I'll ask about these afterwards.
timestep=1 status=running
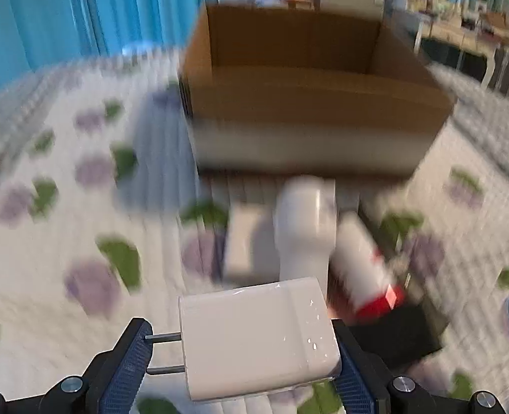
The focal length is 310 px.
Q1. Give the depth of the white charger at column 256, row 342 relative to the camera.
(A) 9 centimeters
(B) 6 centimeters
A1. (A) 9 centimeters

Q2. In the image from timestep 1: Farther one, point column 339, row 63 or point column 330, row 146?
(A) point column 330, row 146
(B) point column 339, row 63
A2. (B) point column 339, row 63

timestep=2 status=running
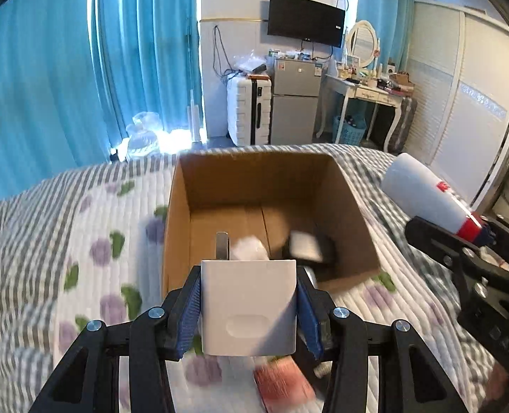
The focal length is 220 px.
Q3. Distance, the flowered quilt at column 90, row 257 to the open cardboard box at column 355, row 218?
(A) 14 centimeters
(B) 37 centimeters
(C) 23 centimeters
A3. (B) 37 centimeters

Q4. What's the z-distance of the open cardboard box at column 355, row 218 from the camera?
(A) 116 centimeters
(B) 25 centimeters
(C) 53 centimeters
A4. (B) 25 centimeters

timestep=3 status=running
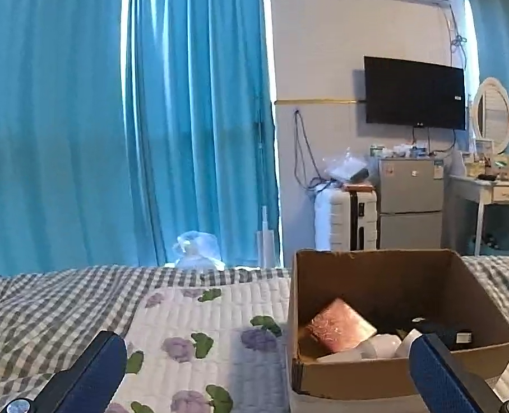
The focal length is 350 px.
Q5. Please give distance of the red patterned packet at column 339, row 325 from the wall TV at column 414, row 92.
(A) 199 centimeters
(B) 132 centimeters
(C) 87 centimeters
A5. (A) 199 centimeters

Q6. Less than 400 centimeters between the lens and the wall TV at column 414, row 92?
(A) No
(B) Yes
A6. (B) Yes

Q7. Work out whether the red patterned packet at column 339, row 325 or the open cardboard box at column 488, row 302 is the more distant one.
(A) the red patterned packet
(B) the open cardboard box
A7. (A) the red patterned packet

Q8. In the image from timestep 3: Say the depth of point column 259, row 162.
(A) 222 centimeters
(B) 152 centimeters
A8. (A) 222 centimeters

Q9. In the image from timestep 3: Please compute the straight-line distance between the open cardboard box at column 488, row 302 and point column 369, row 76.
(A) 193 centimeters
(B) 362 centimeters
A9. (A) 193 centimeters

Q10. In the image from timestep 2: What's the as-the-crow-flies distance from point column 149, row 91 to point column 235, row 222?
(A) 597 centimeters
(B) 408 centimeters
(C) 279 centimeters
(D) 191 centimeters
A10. (D) 191 centimeters

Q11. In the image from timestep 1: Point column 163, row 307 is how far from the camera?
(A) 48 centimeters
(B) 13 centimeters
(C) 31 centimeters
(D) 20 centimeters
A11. (D) 20 centimeters

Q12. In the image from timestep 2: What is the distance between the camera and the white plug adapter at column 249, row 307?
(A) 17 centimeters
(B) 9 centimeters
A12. (B) 9 centimeters

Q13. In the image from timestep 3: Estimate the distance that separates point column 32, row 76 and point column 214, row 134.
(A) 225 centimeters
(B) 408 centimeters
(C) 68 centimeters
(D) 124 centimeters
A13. (D) 124 centimeters

